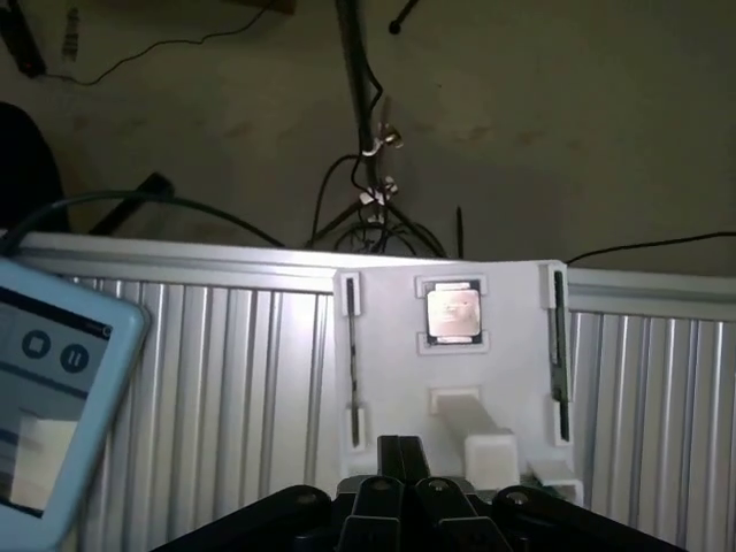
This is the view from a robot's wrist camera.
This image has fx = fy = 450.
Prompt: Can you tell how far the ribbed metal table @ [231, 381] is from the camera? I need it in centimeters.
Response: 39.7 cm

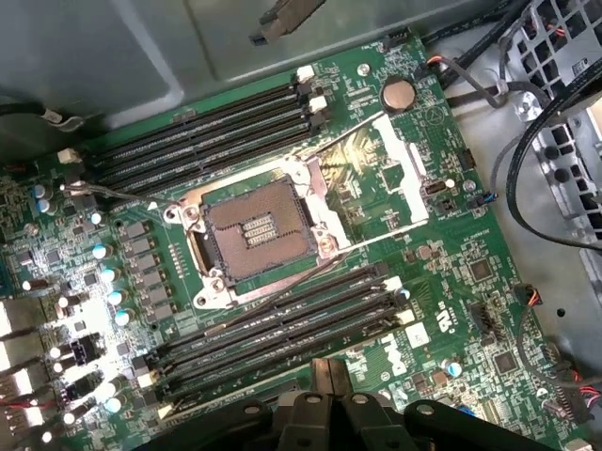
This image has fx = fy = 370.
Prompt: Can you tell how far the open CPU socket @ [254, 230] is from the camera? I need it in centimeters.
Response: 22.8 cm

